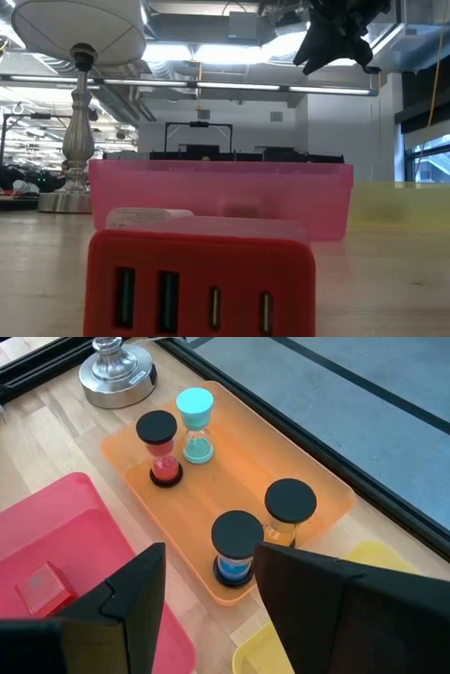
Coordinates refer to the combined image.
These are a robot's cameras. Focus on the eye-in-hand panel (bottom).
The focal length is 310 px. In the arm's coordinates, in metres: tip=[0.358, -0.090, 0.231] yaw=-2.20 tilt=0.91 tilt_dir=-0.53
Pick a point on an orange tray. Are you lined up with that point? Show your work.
Orange tray: pixel (327, 486)
Going straight down, the gripper lands at: (223, 643)
Offset right in the picture ~ 0.143 m
Offset up in the picture ~ 0.184 m
Picture right, in the arm's axes = (cos(yaw), sin(yaw)) = (cos(-2.20), sin(-2.20)) = (-0.589, -0.808)
Picture up, in the arm's axes = (-sin(yaw), cos(yaw)) = (0.808, -0.589)
Move = offset right * picture right + offset up * picture up = 0.143 * (-0.589, -0.808) + 0.184 * (0.808, -0.589) = (0.064, -0.224) m
New position = tip + move = (0.358, -0.090) + (0.064, -0.224) = (0.422, -0.314) m
Length of the move = sqrt(0.064**2 + (-0.224)**2) = 0.233 m
Lined up (within 0.02 m)? 0.233 >= 0.02, so no
